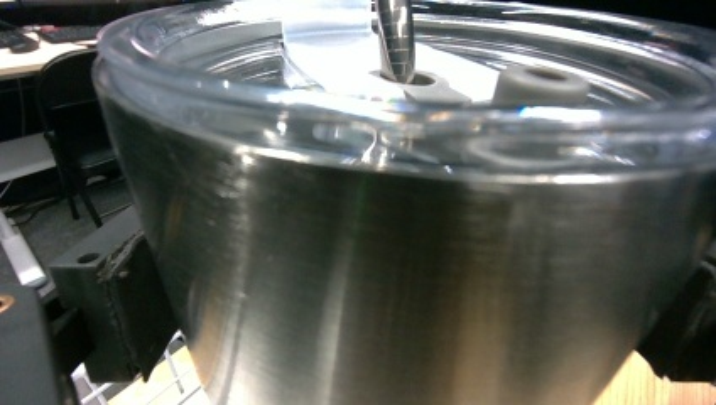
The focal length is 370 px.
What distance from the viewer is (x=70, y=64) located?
1.034m

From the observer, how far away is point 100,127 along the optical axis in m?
1.371

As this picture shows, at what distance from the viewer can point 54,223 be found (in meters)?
1.481

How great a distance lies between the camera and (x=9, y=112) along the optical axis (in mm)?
1480

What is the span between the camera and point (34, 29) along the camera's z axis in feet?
4.334

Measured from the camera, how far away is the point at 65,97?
1085 mm

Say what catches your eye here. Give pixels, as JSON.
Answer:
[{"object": "clear lid", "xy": [473, 127]}]

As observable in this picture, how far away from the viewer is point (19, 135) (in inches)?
60.30
